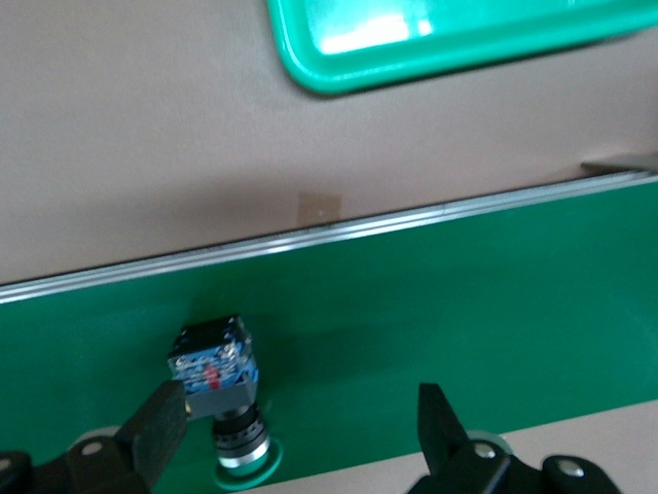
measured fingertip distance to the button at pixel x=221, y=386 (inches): 2
